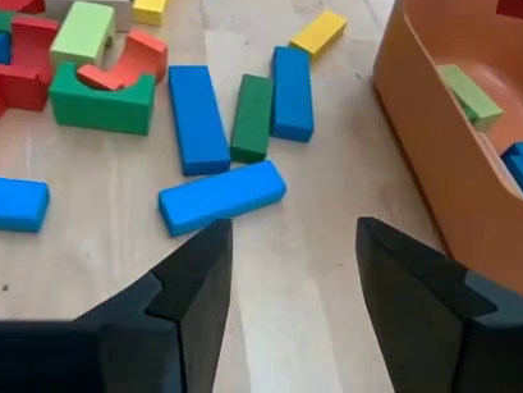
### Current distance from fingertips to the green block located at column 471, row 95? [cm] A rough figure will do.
28 cm

